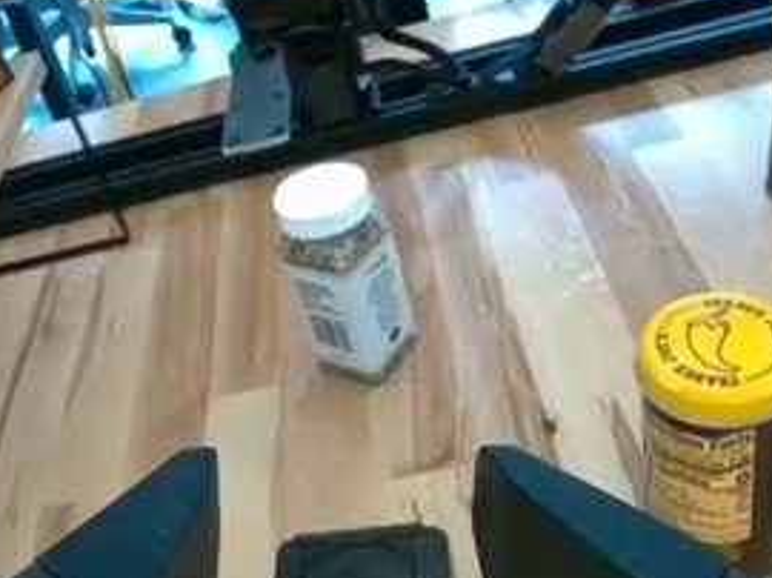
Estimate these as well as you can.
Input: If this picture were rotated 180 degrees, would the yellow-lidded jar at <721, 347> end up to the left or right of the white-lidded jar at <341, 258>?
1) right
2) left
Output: 2) left
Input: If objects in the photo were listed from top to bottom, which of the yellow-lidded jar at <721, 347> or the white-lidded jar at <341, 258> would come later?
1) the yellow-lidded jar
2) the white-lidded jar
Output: 1) the yellow-lidded jar
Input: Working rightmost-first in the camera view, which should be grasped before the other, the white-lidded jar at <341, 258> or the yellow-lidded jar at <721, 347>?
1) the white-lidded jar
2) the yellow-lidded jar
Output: 2) the yellow-lidded jar
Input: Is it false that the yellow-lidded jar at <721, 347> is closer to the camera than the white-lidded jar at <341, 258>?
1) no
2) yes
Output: 1) no
